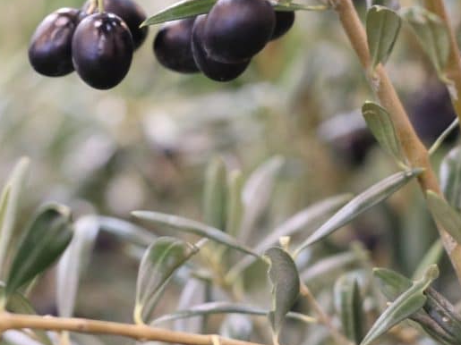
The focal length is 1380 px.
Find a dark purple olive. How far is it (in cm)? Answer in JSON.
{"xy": [101, 50], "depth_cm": 34.6}
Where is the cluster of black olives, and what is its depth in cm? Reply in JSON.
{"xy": [236, 18], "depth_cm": 32.3}
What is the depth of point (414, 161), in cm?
34.5
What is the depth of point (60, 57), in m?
0.366
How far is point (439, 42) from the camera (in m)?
0.303
